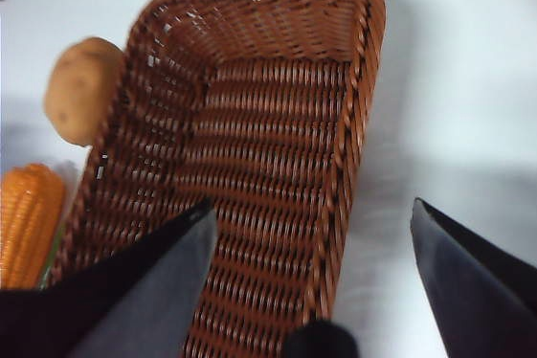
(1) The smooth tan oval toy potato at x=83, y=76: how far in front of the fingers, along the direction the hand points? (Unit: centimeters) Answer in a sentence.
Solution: Counting only the direction the gripper points, the smooth tan oval toy potato at x=83, y=76 is ahead of the jaw tips by 22.7cm.
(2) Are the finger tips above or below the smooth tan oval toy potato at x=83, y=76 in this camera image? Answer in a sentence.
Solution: The finger tips appear below the smooth tan oval toy potato at x=83, y=76 in the camera image.
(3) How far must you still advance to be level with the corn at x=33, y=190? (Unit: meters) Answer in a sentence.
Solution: The axial distance from the jaws to the corn at x=33, y=190 is 0.194m.
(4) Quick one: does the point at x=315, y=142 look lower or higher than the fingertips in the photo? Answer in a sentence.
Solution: In the photo, the point at x=315, y=142 appears higher than the fingertips.
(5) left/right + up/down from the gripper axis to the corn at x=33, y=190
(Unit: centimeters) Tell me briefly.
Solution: The gripper should go 22.7cm to the left and 10.2cm down.
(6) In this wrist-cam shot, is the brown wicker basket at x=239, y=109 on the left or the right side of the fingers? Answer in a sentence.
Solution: Compared with the jaws, the brown wicker basket at x=239, y=109 is off to the left.
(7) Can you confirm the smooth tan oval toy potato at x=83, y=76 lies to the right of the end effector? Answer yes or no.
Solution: no
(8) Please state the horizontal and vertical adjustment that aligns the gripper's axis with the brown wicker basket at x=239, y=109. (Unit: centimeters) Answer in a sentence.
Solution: It's 5.5cm to the left and 3.2cm down in the gripper's frame.
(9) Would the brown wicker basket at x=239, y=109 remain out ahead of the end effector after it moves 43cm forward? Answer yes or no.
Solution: no
